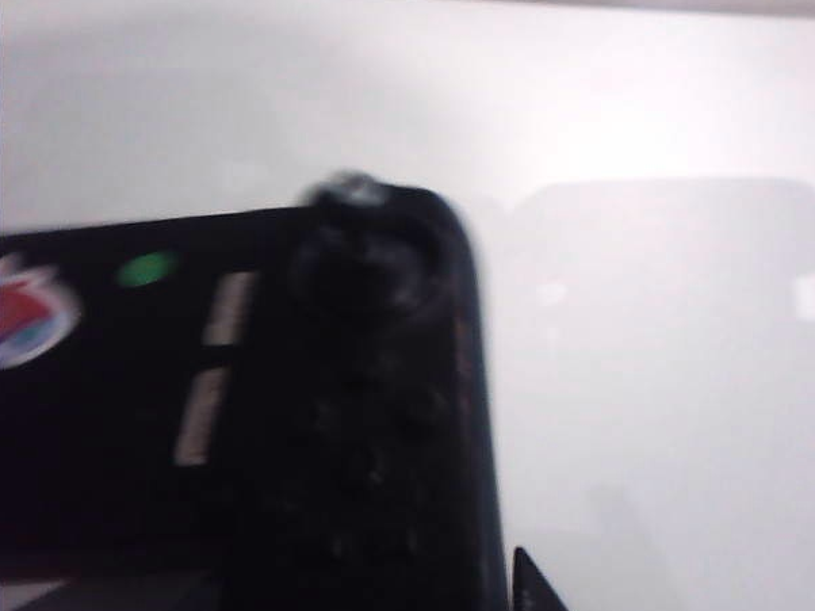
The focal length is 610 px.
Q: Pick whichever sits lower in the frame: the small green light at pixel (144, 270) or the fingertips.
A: the fingertips
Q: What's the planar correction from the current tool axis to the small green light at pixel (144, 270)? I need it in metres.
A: left by 0.052 metres, up by 0.023 metres
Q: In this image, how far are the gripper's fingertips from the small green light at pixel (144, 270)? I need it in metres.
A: approx 0.075 metres
